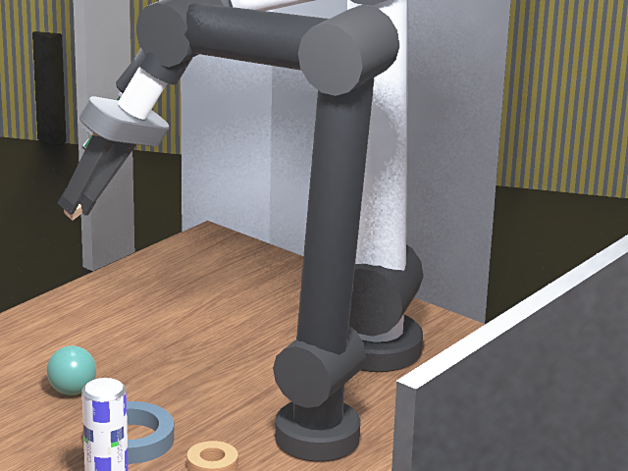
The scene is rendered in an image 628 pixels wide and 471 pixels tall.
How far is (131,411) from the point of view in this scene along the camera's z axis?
211.2cm

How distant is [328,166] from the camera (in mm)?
1896

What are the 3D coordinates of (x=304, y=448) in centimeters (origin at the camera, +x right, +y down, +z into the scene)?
(-1.2, 27.1, 204.1)

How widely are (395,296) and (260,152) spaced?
0.94 m

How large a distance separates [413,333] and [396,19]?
471mm

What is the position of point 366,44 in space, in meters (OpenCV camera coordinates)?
(0.059, -0.215, 1.815)

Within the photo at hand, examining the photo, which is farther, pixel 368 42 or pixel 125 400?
pixel 125 400

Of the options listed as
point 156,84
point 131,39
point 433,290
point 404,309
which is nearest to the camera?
point 156,84

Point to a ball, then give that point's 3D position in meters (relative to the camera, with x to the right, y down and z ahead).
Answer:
(71, 370), at (-0.324, 0.180, 2.146)

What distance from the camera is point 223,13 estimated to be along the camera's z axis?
6.569 ft

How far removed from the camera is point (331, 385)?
1995 millimetres

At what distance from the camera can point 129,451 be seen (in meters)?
2.03

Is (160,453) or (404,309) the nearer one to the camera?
(160,453)

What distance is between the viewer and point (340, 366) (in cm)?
201.1

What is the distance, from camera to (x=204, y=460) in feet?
6.60

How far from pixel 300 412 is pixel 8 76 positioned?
3.45 meters

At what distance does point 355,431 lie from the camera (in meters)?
2.06

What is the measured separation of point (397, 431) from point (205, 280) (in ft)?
3.88
